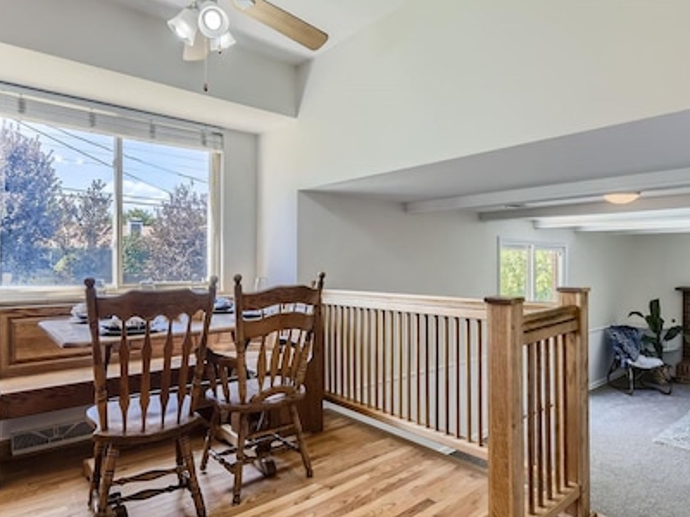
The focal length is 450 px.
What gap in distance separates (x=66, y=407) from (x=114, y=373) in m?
0.31

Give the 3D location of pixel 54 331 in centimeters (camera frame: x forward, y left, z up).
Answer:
(235, 146, -37)

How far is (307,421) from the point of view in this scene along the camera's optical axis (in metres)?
3.11

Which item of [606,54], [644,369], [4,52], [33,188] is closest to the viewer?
[606,54]

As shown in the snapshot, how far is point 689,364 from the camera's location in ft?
24.4

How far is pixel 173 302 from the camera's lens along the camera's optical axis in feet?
6.18

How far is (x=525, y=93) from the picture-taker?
6.88ft

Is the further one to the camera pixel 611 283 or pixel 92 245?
pixel 611 283

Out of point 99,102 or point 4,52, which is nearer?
point 4,52

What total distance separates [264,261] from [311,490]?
210 centimetres

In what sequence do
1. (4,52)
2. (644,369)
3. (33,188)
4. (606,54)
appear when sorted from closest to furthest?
(606,54), (4,52), (33,188), (644,369)

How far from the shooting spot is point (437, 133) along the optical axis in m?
2.50

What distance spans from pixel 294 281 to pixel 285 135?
48.0 inches

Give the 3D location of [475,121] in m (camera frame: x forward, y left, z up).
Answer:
(2.31, -0.69, 0.72)

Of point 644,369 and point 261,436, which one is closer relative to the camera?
point 261,436

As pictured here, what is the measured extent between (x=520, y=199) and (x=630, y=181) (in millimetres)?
873

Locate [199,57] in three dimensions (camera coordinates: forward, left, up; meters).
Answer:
(2.33, 0.74, 1.03)

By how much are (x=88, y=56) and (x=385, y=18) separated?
68.7 inches

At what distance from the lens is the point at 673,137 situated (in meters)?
1.98

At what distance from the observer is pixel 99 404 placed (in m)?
1.97

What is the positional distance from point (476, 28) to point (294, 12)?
1153 mm

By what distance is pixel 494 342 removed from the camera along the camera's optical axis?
5.40ft

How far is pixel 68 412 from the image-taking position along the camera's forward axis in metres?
3.07
